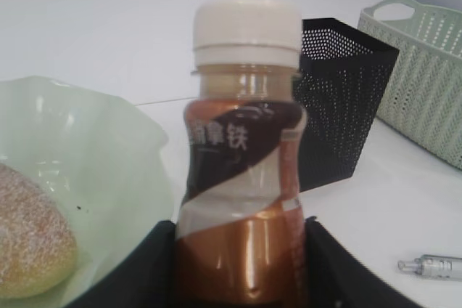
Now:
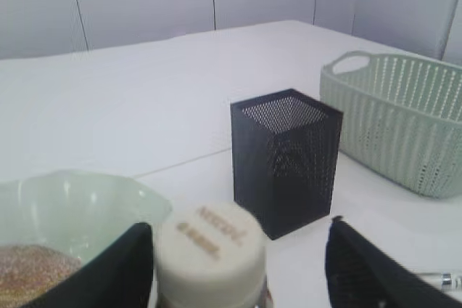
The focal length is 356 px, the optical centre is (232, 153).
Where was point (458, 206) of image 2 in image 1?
out of view
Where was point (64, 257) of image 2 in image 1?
[20, 176]
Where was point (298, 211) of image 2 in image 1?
[319, 167]
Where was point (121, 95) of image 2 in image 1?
[120, 18]
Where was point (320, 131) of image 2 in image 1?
[368, 69]
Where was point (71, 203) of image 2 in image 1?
[44, 119]
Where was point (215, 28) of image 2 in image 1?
out of view
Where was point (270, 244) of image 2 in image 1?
hidden
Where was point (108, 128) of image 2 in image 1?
[101, 50]
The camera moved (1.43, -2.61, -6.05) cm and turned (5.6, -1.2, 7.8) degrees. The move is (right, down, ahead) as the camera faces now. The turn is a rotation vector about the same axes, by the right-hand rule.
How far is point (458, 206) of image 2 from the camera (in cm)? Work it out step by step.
Match in image 1: out of view, so can't triangulate
Estimated depth ~ 36.2 cm
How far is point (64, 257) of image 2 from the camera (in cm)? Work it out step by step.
Match in image 1: (20, 176)
Lens distortion: small
Without the rotation = (20, 176) rotated by (-5.6, 1.2, -7.8) degrees = (34, 239)
Parallax in x = 34 - 64 = -30 px
Pixels from centre = 34 - 232 = -198 px
Depth = (focal length * move right - pixels from centre * move ahead) / parallax = (356 * 1.43 - (-198) * (-6.05)) / (-30) = (509.08 - 1197.9) / (-30) = -688.82 / (-30) = 23.0 cm
